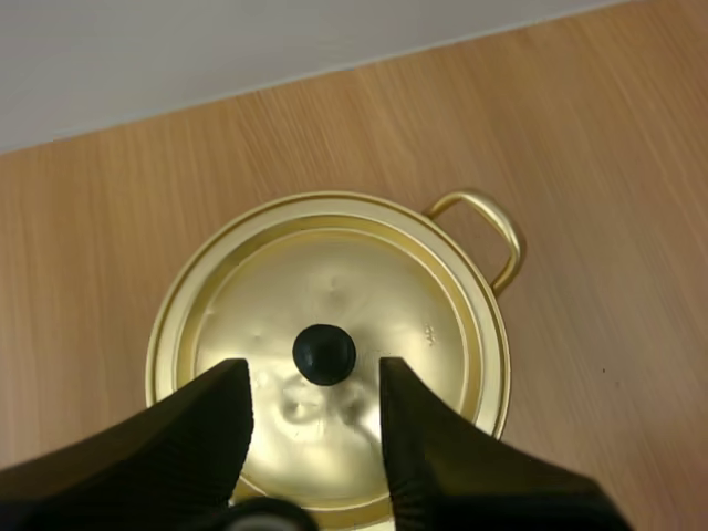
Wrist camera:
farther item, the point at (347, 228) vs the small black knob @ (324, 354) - the point at (347, 228)
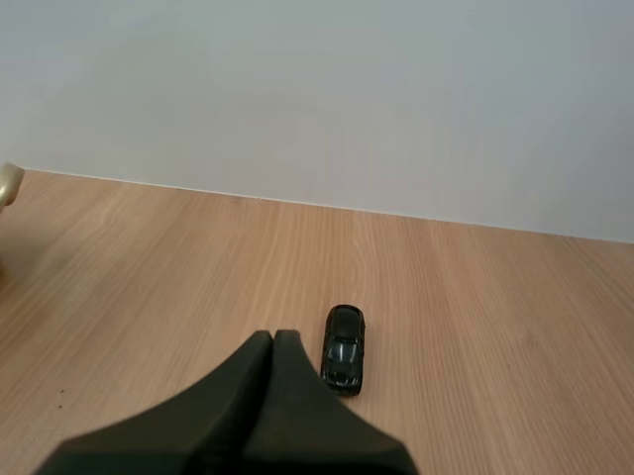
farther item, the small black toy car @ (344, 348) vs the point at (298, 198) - the point at (298, 198)
